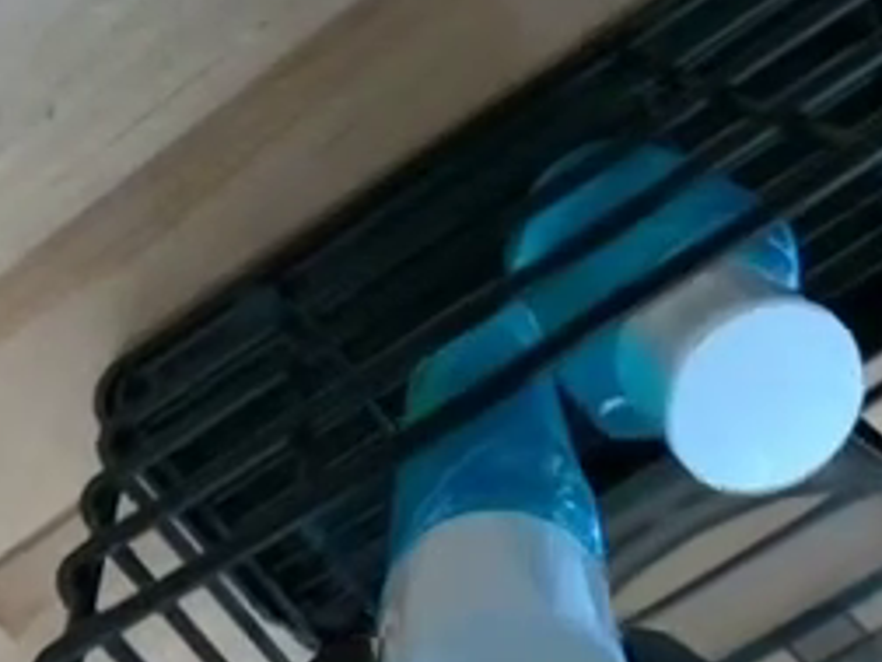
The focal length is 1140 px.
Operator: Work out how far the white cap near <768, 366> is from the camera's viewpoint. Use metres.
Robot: around 0.137 m
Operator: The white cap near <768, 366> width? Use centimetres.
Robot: around 2.5 cm
